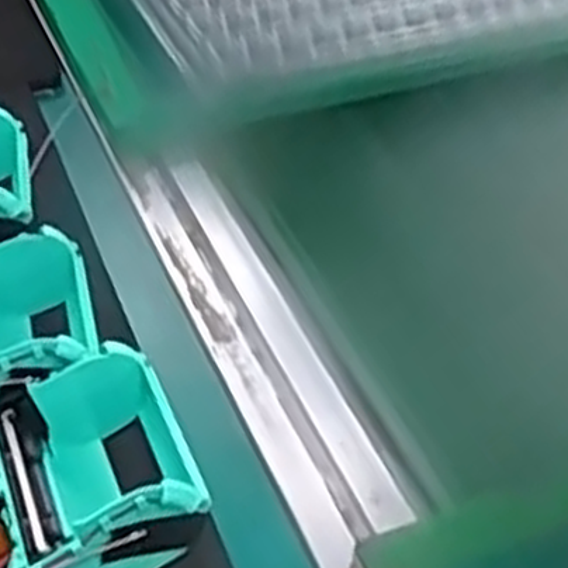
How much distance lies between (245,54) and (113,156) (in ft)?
0.300

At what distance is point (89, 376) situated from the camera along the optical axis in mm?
373

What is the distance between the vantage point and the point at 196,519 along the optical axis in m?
0.342

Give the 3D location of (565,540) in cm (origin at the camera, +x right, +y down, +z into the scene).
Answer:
(8.8, 8.0, 36.5)

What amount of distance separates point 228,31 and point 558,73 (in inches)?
7.26

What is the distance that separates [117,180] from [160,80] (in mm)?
65

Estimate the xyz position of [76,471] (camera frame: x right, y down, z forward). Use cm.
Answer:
(-7.1, 6.4, 38.0)

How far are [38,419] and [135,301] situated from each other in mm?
116

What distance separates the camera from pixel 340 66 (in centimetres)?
55.2

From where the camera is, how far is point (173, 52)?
0.548 meters

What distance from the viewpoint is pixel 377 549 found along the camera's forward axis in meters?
0.360

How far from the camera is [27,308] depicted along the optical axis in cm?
42.7

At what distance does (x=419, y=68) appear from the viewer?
56.8 centimetres

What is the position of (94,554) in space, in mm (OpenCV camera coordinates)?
(-56, 79, 330)

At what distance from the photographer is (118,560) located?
0.338 metres

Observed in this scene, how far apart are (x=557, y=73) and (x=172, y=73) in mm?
213

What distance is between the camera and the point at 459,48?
57.6cm

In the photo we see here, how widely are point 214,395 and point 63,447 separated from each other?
0.100m
